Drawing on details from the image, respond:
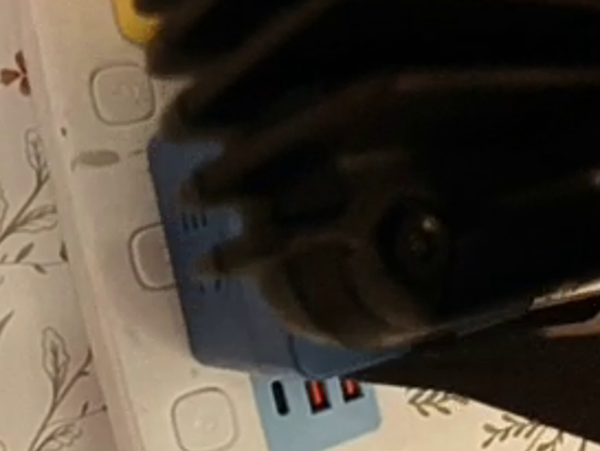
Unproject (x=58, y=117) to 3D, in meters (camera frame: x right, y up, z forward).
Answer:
(-0.058, 0.027, 0.173)

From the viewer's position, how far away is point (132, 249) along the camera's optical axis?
0.574 ft

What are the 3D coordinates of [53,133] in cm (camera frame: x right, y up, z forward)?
(-5.9, 2.3, 17.4)

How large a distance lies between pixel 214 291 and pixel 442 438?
11.7cm

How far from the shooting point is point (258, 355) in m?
0.15

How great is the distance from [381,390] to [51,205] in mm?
105

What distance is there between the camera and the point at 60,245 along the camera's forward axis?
19.8cm

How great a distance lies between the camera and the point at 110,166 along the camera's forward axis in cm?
17.7

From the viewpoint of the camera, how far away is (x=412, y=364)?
0.460 ft

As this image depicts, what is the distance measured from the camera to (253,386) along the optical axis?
0.607 feet

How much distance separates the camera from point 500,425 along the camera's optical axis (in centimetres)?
25.4

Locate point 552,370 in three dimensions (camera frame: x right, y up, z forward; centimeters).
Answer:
(4.2, -2.3, 11.6)

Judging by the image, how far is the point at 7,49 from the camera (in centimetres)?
19.9

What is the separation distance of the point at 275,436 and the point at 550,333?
0.295 feet

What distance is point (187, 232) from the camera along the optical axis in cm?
17.1
